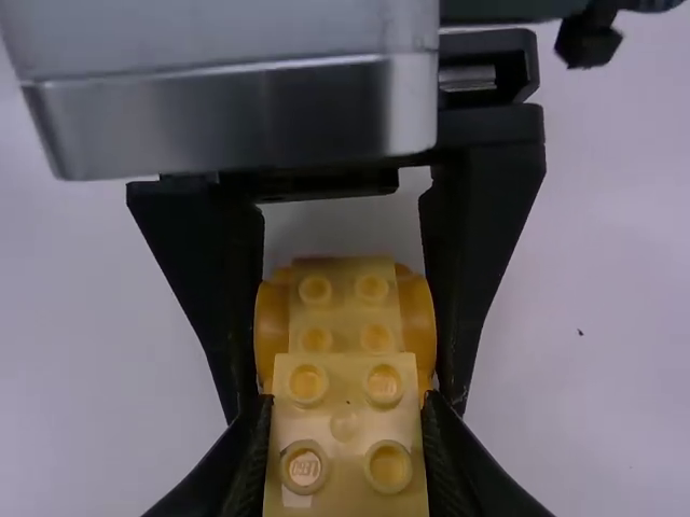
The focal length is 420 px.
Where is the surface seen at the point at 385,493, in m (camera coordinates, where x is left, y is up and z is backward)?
(-0.005, -0.031, -0.056)

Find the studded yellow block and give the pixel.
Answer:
(345, 432)

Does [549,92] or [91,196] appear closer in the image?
[91,196]

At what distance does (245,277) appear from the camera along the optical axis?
0.12 m

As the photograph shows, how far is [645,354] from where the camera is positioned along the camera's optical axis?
0.506 feet

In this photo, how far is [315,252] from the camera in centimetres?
17.8

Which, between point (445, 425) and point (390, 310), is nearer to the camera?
point (445, 425)

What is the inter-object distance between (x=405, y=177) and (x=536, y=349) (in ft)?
0.31

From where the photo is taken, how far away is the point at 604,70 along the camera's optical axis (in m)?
0.24

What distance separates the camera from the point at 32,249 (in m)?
0.18

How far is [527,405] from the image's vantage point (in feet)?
0.48

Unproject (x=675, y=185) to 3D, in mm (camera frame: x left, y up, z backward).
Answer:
(-156, 37, -198)

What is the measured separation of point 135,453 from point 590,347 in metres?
0.16

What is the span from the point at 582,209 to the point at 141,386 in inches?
7.73

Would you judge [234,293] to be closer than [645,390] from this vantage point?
Yes

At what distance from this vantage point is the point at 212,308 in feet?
0.36

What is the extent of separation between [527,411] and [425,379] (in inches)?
2.23

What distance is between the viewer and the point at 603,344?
0.16m
